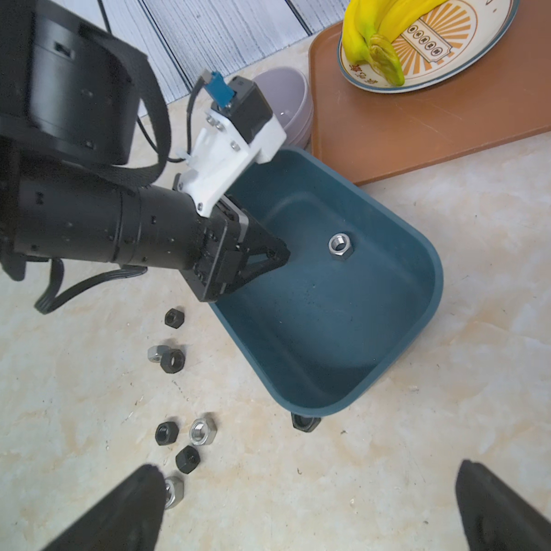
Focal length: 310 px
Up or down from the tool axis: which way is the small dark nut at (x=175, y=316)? It's down in the gripper's frame.
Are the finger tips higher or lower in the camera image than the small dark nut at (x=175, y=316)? In the camera image, the finger tips appear lower than the small dark nut at (x=175, y=316).
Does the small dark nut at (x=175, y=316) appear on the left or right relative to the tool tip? Should be left.
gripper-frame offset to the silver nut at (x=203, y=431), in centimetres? Move 11.2cm to the left, 16.9cm down and 15.9cm forward.
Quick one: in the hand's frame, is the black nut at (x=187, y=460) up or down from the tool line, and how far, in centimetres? In the end effector's frame, the vertical correction needed to align with the black nut at (x=187, y=460) is 17.6cm down.
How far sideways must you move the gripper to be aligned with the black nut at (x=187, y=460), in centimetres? About 12.0cm to the left, I think.
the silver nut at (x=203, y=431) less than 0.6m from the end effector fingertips yep
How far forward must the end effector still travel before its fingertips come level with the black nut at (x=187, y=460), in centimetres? Looks like 13.3cm.
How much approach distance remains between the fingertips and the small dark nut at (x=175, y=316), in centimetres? 25.5cm from the fingertips.
